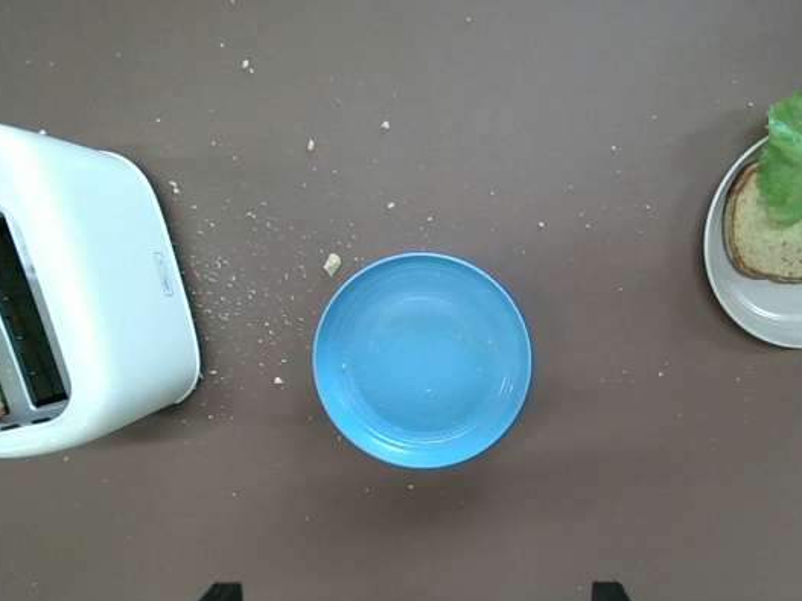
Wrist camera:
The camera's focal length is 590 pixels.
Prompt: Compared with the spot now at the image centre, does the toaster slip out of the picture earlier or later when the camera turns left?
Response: later

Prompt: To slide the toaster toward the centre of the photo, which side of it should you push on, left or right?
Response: left

